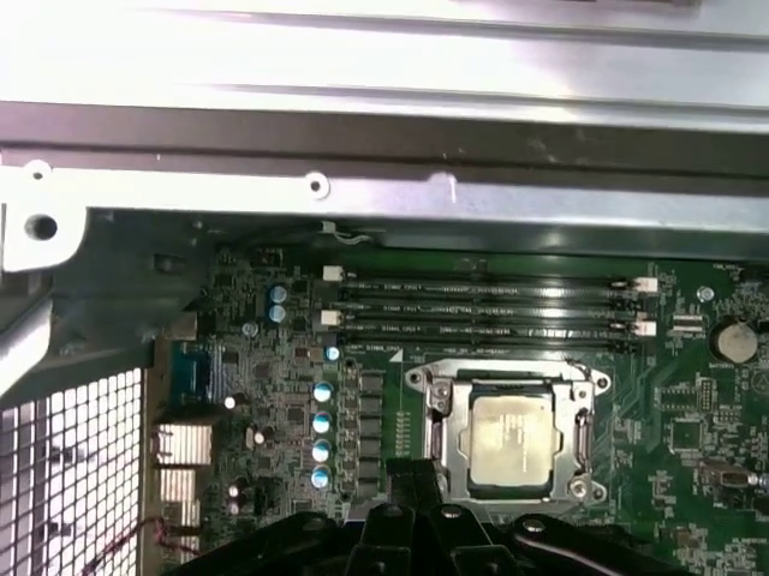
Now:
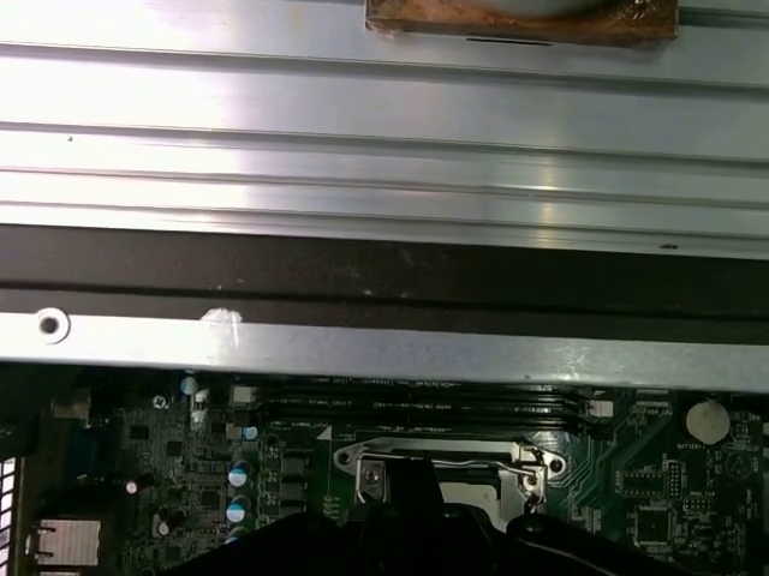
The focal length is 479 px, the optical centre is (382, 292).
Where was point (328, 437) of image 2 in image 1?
[400, 359]
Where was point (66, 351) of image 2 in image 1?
[328, 206]
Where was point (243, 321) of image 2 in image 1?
[457, 182]
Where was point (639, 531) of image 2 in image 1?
[674, 439]
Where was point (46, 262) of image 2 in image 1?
[312, 138]
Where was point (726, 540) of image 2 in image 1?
[750, 447]
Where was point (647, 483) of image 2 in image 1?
[682, 398]
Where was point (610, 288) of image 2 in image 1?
[725, 157]
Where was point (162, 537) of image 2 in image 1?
[256, 446]
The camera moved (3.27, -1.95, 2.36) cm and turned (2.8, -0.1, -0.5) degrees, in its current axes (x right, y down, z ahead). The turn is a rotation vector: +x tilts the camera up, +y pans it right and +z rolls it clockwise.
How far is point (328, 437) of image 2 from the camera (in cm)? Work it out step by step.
In image 1: (400, 359)
Lens distortion: small
With the camera's turn undone = (400, 359) rotated by (-2.8, 0.1, 0.5) degrees = (400, 383)
Shift in x = 400 − 328 = 72 px
Pixels from centre = 400 − 382 = 18 px
Depth = (focal length × move right − pixels from centre × move ahead) ÷ shift = (479 × 3.27 − 18 × 2.36) ÷ 72 = (1566.33 − 42.48) ÷ 72 = 1523.85 ÷ 72 = 21.2 cm
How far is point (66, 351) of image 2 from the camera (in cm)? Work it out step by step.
In image 1: (328, 206)
Lens distortion: small
With the camera's turn undone = (328, 206) rotated by (-2.8, 0.1, 0.5) degrees = (330, 230)
Shift in x = 330 − 66 = 264 px
Pixels from centre = 330 − 382 = -52 px
Depth = (focal length × move right − pixels from centre × move ahead) ÷ shift = (479 × 3.27 − (-52) × 2.36) ÷ 264 = (1566.33 − (-122.72)) ÷ 264 = 1689.05 ÷ 264 = 6.4 cm
